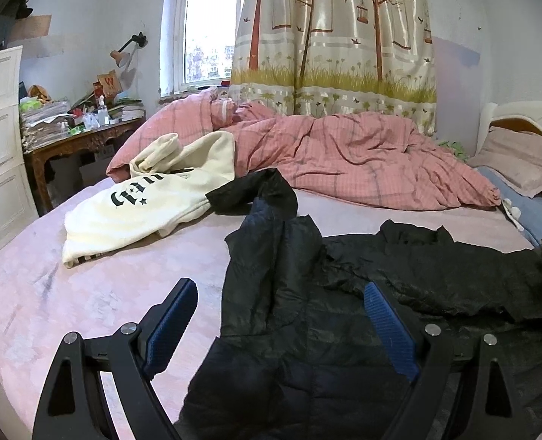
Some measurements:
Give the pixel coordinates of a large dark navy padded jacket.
<318, 323>
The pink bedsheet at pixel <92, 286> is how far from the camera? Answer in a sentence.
The image puts the pink bedsheet at pixel <92, 286> at a depth of 284 millimetres.
